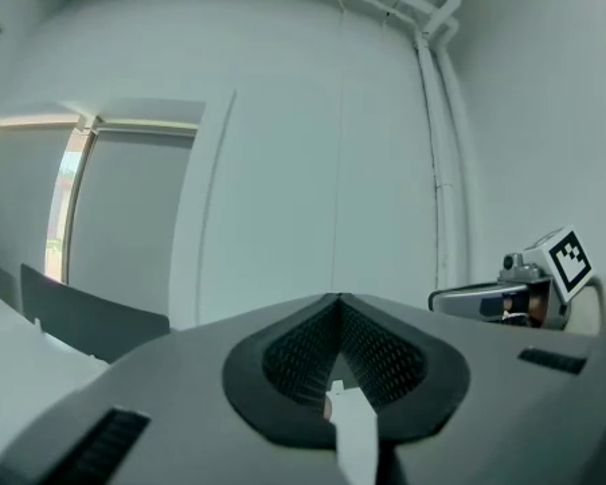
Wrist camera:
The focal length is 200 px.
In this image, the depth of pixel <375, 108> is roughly 85 cm.
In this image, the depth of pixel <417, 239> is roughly 87 cm.
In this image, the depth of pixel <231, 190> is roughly 73 cm.
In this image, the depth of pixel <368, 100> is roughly 85 cm.
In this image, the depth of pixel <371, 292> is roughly 82 cm.
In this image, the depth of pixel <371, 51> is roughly 86 cm.
